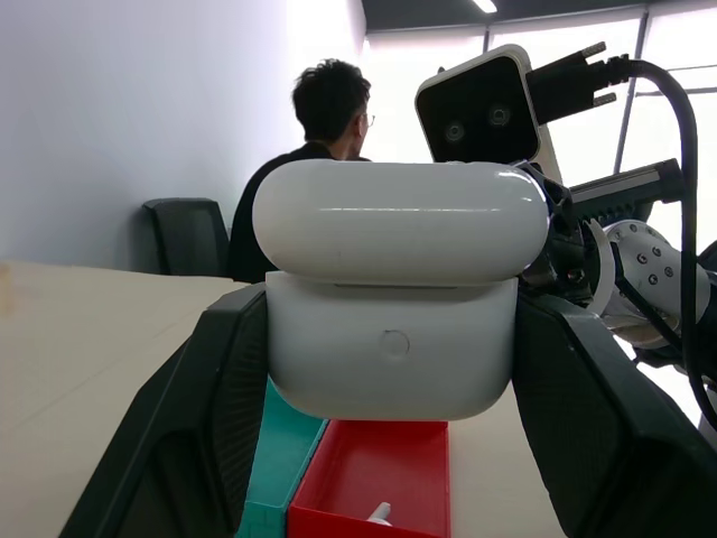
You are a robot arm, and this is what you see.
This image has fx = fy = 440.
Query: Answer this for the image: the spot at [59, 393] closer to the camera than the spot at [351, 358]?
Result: no
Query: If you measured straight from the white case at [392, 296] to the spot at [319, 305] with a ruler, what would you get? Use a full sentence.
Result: A straight line from the white case at [392, 296] to the spot at [319, 305] would be 1.4cm long.
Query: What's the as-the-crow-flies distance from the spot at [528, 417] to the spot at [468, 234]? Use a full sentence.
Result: The vector from the spot at [528, 417] to the spot at [468, 234] has a length of 3.7cm.
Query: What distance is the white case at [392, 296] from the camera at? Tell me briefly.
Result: The depth of the white case at [392, 296] is 8.6cm.
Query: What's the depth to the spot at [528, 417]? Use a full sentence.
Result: The distance from the camera to the spot at [528, 417] is 8.3cm.
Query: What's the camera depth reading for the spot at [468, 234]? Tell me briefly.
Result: Measured from the camera, the spot at [468, 234] is 7.7cm away.
